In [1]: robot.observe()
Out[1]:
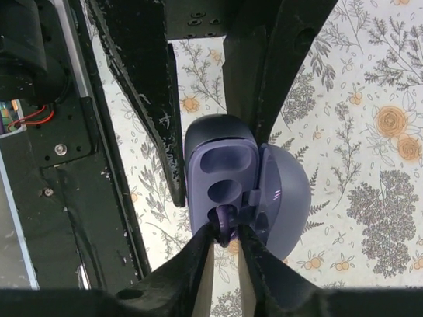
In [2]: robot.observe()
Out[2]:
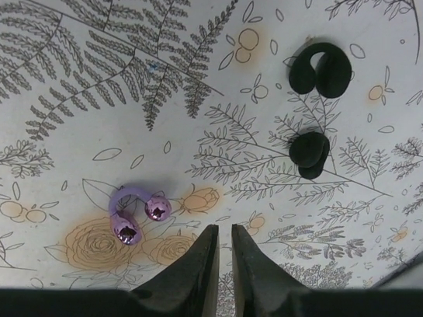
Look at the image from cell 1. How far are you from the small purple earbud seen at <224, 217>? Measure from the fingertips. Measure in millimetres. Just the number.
11
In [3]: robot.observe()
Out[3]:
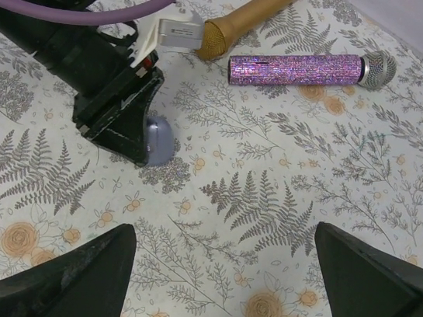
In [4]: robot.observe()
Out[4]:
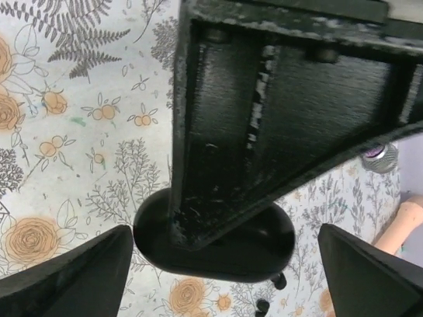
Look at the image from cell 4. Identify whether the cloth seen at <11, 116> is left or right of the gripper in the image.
left
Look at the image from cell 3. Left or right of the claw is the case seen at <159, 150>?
left
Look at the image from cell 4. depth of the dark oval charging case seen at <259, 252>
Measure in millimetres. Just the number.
131
